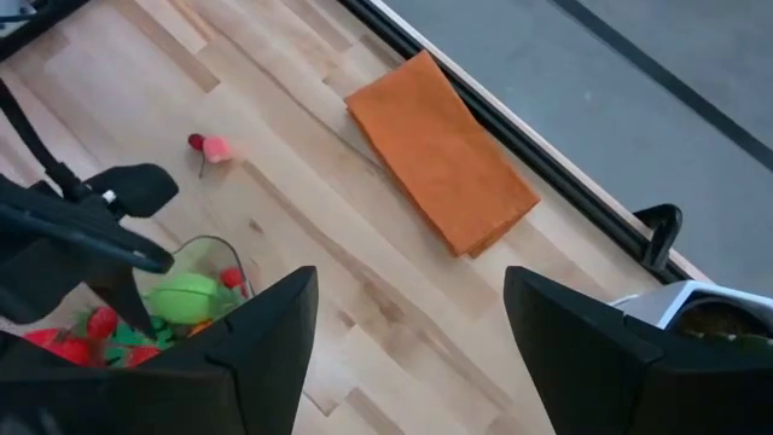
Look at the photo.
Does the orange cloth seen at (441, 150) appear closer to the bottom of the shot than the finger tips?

No.

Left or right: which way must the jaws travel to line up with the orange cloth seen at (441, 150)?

Right.

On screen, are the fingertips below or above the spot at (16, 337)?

Above.

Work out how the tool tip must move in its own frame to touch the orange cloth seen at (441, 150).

5.3 cm right, 3.4 cm down and 36.7 cm forward.

